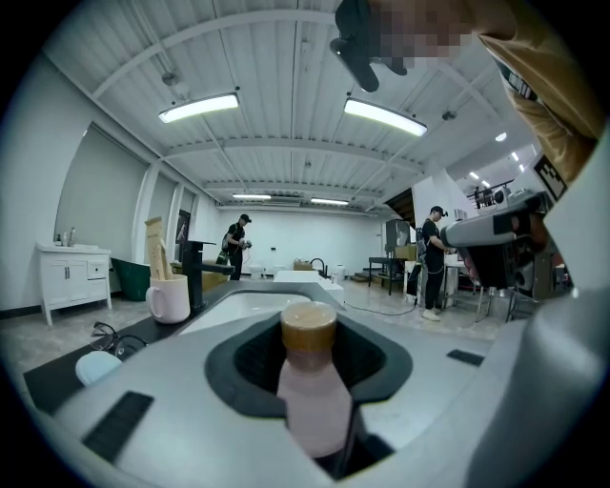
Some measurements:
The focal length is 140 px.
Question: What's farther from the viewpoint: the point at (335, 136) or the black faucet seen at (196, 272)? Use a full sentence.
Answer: Of the point at (335, 136) and the black faucet seen at (196, 272), the more distant from the viewpoint is the point at (335, 136).

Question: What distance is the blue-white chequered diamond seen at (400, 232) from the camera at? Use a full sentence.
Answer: This image doesn't seem to have a blue-white chequered diamond in it.

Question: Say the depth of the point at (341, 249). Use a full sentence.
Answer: The camera depth at the point at (341, 249) is 4.59 meters.

